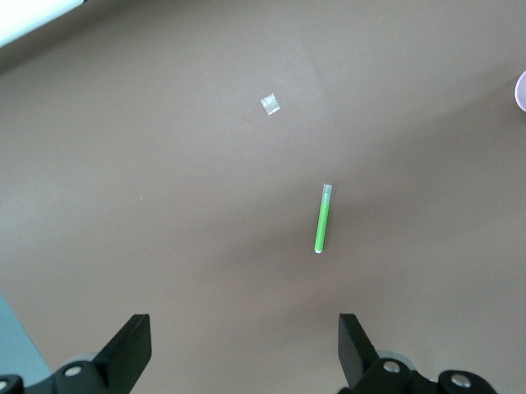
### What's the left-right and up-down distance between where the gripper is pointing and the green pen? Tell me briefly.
Approximately 123 mm to the right and 47 mm up.

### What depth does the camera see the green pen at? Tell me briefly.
Somewhere near 585 mm.

